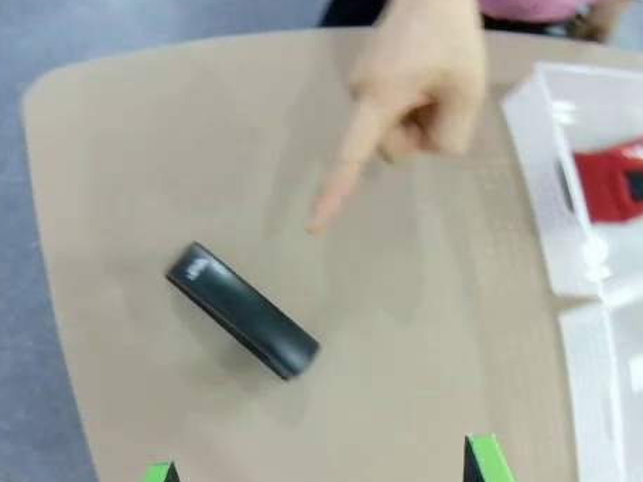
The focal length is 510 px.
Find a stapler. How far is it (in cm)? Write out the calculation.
Location: (242, 310)
Opposite edges: (178, 257), (308, 368)
Span in the image = √((308 - 178)² + (368 - 257)²) = 171 px
Physical span ≈ 11.4 cm
Depth = focal length × physical span / span in the image = 510 × 11.4 / 171 = 34.0 cm
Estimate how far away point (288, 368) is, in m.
0.335
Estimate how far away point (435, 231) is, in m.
0.422
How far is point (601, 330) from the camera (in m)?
0.391
